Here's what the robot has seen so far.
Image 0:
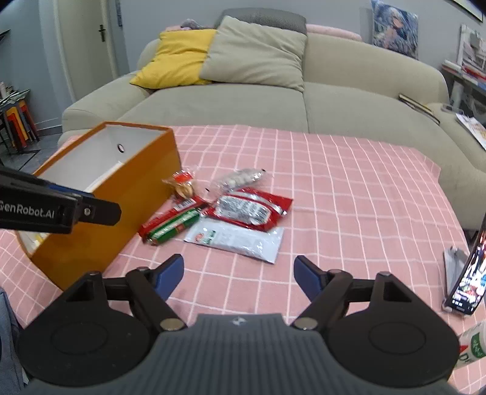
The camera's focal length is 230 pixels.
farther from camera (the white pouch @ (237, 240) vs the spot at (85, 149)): spot at (85, 149)
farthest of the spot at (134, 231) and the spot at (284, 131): spot at (284, 131)
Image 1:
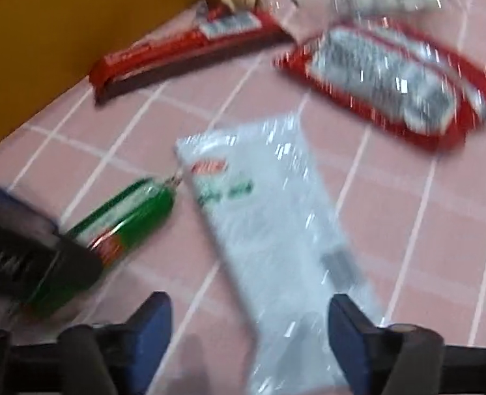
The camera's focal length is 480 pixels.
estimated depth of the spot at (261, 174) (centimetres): 23.3
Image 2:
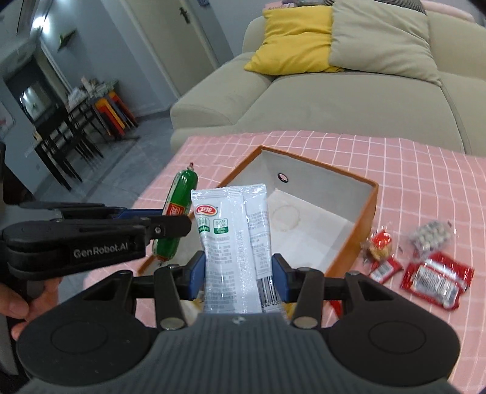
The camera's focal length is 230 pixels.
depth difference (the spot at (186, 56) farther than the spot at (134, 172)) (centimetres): 52.1
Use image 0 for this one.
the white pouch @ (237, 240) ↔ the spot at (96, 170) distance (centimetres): 37.3
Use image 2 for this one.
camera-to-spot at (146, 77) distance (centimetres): 186.7
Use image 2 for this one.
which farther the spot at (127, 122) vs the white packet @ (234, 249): spot at (127, 122)
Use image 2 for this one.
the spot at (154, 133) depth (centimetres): 204.1
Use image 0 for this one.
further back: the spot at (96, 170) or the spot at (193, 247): spot at (96, 170)
